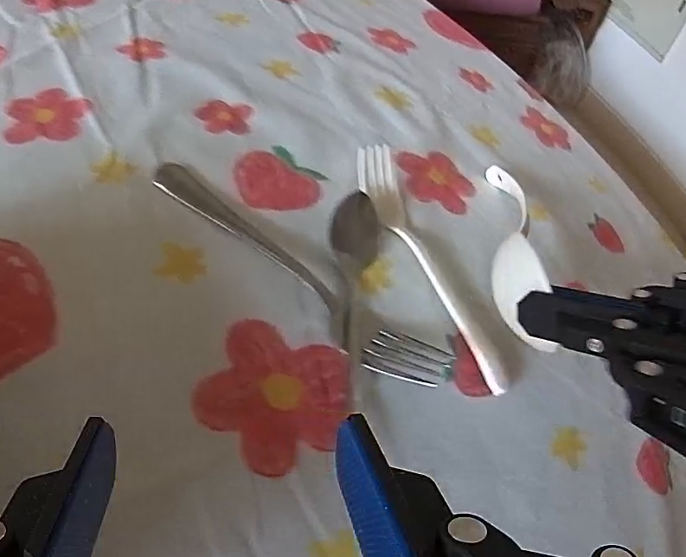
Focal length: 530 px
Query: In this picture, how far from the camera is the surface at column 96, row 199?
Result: 0.244 m
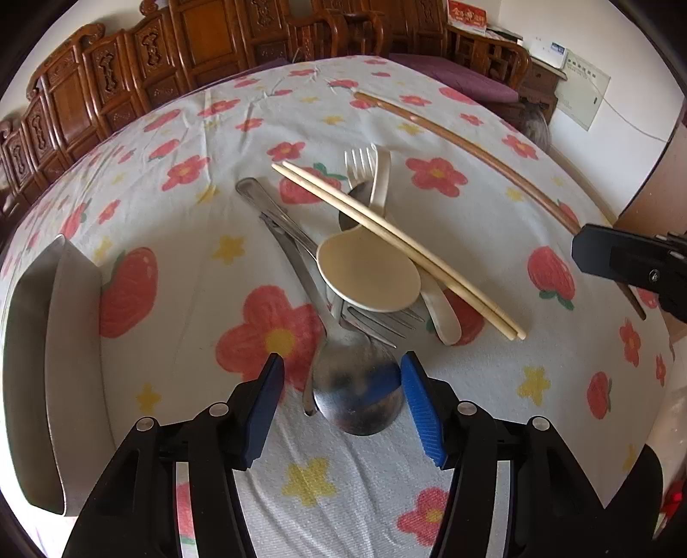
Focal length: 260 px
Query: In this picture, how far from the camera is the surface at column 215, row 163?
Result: 0.217 m
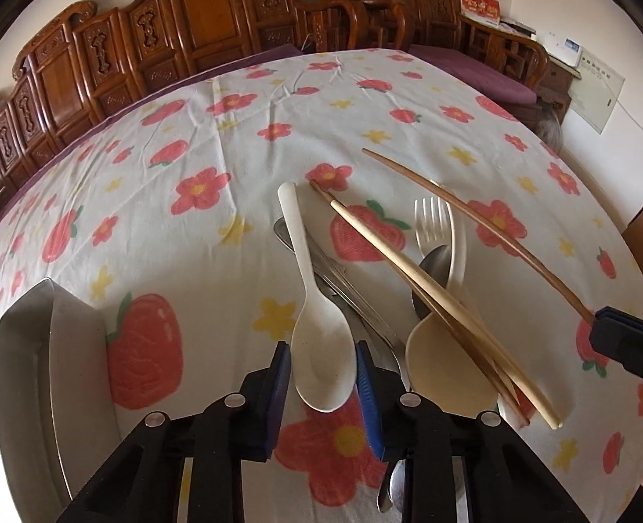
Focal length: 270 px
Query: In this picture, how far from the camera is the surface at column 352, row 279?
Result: 0.156 m
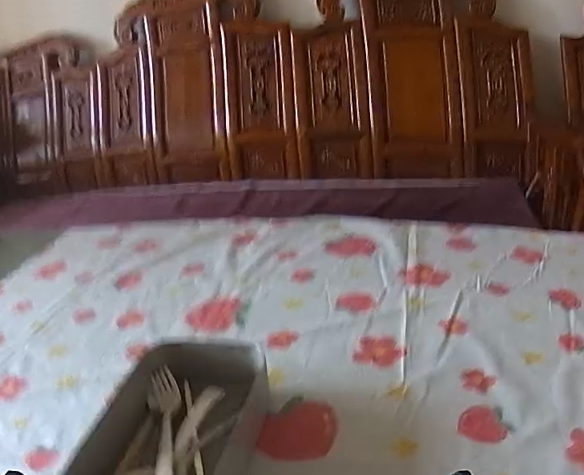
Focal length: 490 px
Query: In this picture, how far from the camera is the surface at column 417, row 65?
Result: 1.345 m
